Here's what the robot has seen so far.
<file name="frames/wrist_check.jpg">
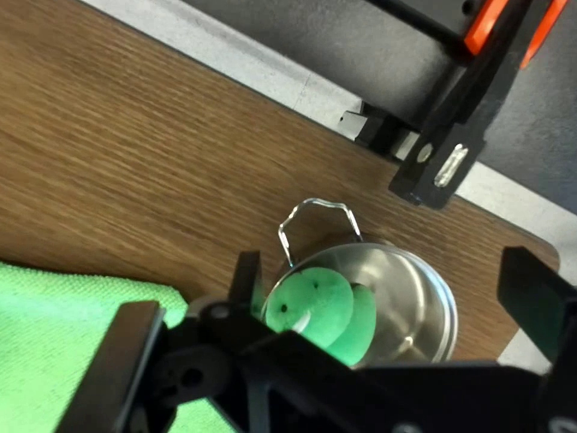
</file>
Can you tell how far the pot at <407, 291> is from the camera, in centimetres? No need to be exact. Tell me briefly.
Close to 24 cm.

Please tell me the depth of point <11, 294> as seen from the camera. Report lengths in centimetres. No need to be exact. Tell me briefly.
Close to 23 cm.

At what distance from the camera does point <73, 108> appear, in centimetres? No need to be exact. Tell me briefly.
Looks like 22 cm.

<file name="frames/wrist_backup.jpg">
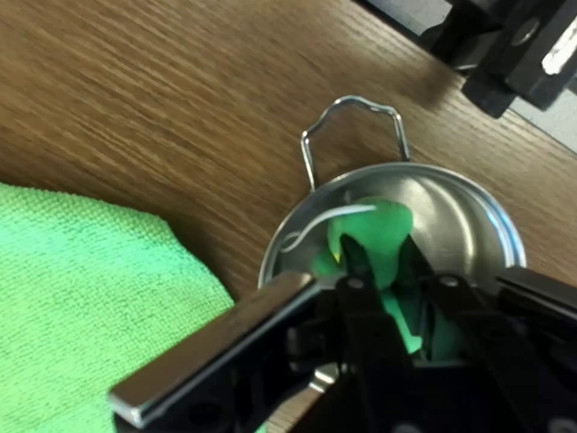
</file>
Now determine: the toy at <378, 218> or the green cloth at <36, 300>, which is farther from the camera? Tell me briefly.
Probably the green cloth.

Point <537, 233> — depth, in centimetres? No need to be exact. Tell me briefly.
About 19 cm from the camera.

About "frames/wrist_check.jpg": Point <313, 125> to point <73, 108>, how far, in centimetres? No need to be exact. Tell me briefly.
About 12 cm.

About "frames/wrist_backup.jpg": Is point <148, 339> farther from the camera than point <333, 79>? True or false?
true

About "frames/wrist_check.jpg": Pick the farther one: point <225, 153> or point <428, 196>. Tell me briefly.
Looks like point <225, 153>.

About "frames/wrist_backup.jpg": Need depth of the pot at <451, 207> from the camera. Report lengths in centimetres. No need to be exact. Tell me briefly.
Roughly 18 cm from the viewpoint.

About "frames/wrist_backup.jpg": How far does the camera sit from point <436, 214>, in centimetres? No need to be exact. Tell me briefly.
About 18 cm.

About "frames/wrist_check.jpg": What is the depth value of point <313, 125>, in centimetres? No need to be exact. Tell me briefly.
Around 22 cm.

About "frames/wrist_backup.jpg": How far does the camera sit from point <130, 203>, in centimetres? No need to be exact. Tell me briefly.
Roughly 19 cm from the viewpoint.

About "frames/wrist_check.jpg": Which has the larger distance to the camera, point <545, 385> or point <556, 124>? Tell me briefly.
point <556, 124>

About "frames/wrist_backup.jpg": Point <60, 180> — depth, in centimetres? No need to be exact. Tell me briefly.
Depth: 19 cm.

